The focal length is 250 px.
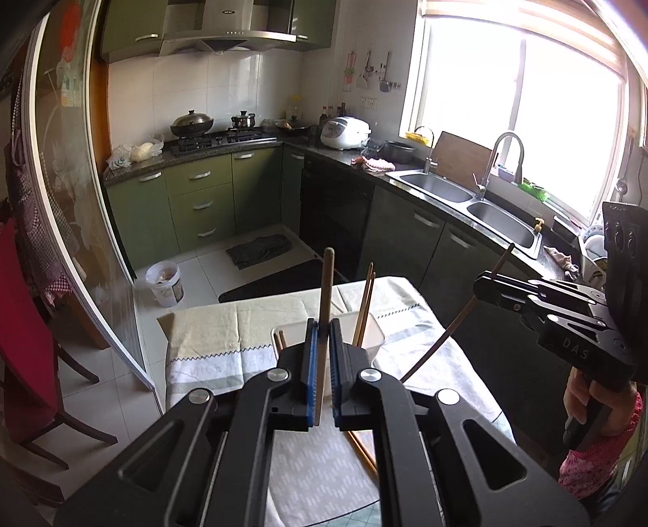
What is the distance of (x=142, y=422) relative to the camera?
30.41 inches

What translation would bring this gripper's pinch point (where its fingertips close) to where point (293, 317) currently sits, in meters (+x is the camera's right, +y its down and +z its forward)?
(-0.061, 0.076, 0.399)

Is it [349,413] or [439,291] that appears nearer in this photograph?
[349,413]

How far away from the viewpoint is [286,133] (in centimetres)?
178.6

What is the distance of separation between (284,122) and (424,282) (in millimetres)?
1512

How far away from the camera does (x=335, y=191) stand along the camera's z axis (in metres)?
1.388

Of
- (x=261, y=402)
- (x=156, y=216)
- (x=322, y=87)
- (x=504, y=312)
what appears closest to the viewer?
(x=261, y=402)

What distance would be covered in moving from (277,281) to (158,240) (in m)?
0.909

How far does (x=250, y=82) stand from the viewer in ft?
5.394

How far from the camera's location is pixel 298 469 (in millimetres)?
286

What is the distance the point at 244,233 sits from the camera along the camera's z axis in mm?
1921

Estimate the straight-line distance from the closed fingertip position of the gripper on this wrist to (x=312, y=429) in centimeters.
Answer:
31.5

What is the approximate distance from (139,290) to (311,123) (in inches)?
76.02

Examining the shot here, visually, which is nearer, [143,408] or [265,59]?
[143,408]

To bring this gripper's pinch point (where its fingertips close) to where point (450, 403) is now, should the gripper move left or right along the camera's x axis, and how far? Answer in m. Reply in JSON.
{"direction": "right", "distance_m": 0.039}

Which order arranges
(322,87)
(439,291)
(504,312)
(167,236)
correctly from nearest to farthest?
(504,312)
(439,291)
(167,236)
(322,87)

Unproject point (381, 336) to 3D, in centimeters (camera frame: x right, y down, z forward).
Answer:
(7.9, 9.4, 31.9)

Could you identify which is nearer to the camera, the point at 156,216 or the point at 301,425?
the point at 301,425

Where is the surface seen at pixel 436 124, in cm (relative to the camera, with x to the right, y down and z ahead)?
(76.8, -94.7, 135.3)

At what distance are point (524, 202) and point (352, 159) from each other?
102.5 centimetres

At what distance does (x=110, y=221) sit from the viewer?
44.29 inches

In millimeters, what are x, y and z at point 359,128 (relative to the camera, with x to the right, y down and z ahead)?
(248, -902, 1450)

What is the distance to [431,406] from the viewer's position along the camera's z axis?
65 millimetres

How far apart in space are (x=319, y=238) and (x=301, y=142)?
27.28 inches

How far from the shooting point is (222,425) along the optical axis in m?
0.063

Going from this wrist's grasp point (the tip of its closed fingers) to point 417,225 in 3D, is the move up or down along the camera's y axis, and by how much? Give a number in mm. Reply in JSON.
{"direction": "up", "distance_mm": 213}

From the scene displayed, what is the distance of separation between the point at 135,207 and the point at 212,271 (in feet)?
2.349
